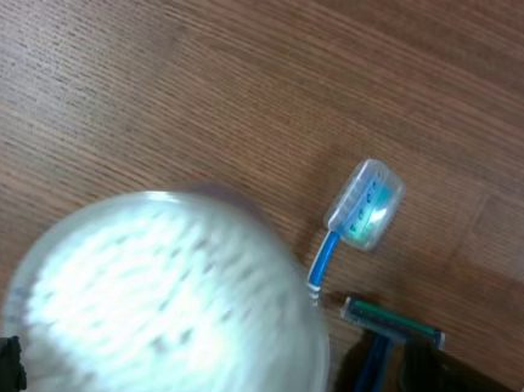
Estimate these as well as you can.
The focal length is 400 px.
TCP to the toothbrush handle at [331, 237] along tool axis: 3 inches.
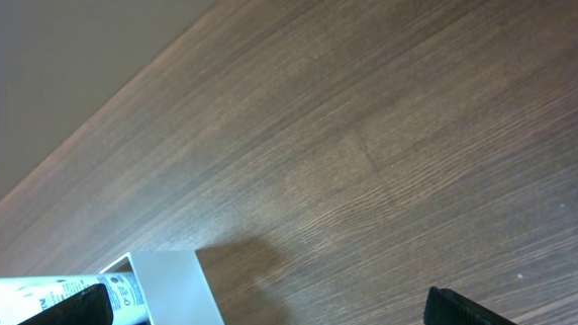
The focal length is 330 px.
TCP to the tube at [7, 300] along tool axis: 4 inches.
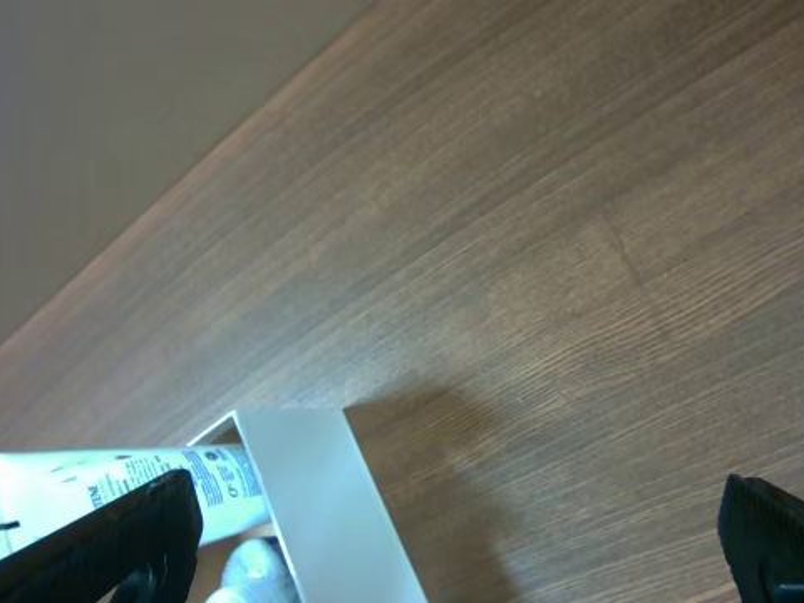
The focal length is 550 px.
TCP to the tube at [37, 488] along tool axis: 4 inches.
